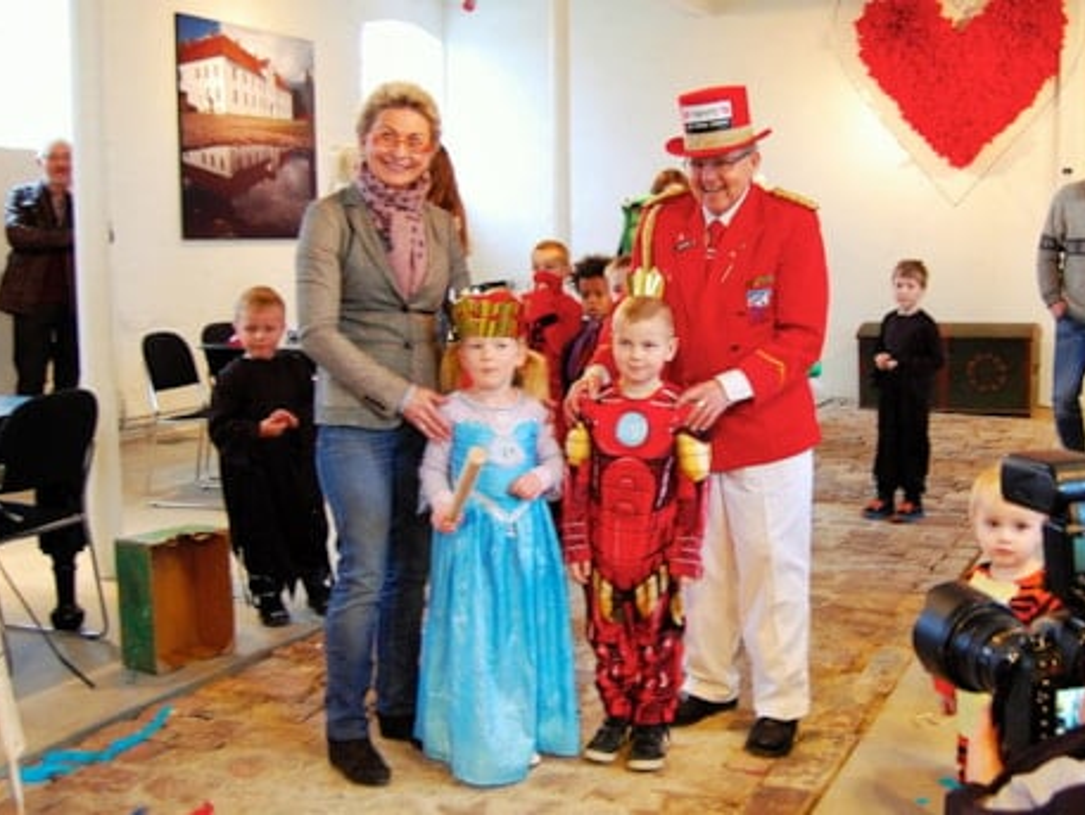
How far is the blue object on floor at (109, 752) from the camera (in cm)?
340.4
